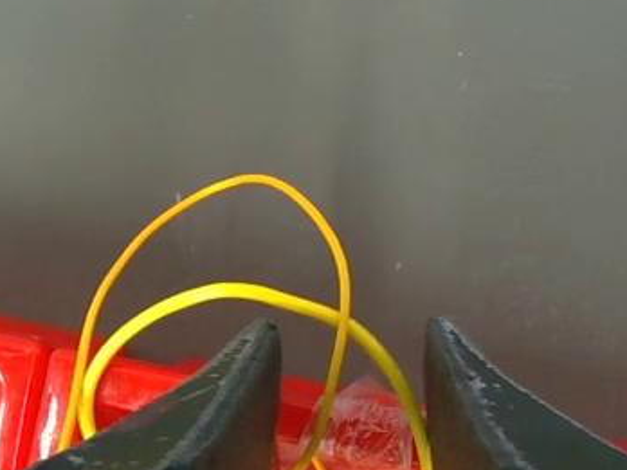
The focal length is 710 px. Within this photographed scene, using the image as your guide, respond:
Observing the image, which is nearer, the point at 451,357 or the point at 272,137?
the point at 451,357

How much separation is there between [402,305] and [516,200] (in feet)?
0.160

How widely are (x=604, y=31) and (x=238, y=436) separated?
7.25 inches

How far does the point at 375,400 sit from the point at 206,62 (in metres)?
0.133

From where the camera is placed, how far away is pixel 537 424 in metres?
0.088

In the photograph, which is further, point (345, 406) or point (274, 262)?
point (274, 262)

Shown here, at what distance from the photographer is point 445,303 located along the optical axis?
0.722ft

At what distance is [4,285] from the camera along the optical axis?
23.7cm

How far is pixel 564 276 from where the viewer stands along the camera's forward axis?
0.216m

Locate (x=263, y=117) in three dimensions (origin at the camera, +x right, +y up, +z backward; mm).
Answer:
(-16, 38, -230)

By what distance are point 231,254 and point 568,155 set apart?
112 mm

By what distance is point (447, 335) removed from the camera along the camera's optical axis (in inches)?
5.08

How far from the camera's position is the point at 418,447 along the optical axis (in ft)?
0.465

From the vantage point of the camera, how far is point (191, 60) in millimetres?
233

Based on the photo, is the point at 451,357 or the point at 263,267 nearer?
the point at 451,357

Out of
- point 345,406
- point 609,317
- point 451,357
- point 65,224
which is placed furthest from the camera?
point 65,224

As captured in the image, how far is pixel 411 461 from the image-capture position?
142mm

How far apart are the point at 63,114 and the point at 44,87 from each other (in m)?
0.011

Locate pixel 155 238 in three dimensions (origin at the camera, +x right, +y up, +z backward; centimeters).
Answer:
(-5.0, -0.1, -23.2)

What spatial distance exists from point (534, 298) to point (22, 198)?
16.8 centimetres

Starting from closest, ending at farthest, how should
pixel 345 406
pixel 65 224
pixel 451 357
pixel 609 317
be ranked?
pixel 451 357, pixel 345 406, pixel 609 317, pixel 65 224

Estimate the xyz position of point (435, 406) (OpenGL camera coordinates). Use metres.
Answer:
(0.022, -0.031, -0.124)

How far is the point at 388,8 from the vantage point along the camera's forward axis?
0.743ft
